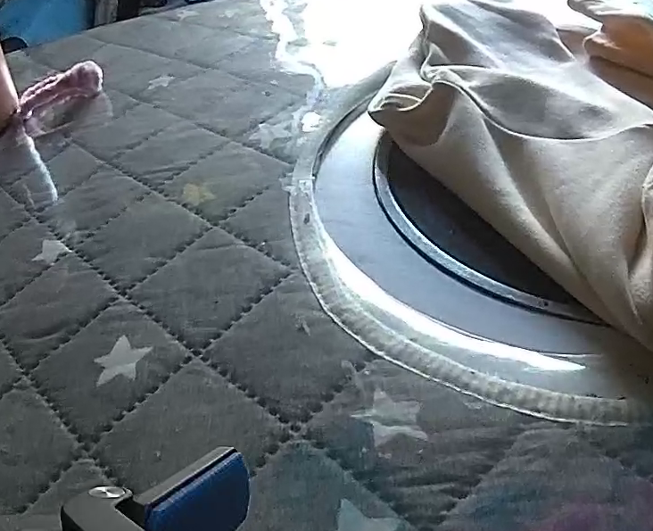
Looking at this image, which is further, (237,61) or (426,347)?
(237,61)

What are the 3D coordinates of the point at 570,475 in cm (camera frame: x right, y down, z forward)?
(7.0, 6.2, 17.9)

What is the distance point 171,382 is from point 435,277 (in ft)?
0.35

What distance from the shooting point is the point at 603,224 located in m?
0.23

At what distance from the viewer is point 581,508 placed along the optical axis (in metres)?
0.17

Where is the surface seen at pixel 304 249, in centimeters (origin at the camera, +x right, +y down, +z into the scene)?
(-0.9, -0.7, 28.1)

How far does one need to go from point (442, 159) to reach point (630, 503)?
182mm

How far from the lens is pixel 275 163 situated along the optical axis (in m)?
0.34

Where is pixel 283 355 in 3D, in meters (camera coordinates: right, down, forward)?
(-0.016, 0.032, 0.237)

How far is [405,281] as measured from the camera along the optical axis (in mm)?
258

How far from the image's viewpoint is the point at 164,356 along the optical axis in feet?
0.80

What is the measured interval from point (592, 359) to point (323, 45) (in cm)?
32.0

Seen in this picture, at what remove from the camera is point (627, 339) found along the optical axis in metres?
0.22

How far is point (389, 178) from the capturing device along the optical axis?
313 mm

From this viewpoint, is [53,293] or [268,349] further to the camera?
[53,293]

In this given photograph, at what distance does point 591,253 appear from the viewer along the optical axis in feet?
0.75

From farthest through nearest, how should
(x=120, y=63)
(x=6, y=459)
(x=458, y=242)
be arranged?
(x=120, y=63) > (x=458, y=242) > (x=6, y=459)

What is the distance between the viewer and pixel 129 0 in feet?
5.48

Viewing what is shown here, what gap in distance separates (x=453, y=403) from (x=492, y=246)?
83 mm

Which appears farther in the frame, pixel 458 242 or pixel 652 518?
pixel 458 242

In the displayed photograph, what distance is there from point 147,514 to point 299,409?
11.6 cm

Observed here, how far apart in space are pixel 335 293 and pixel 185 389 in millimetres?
68

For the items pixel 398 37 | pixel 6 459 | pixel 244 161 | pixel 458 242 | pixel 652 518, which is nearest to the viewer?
pixel 652 518
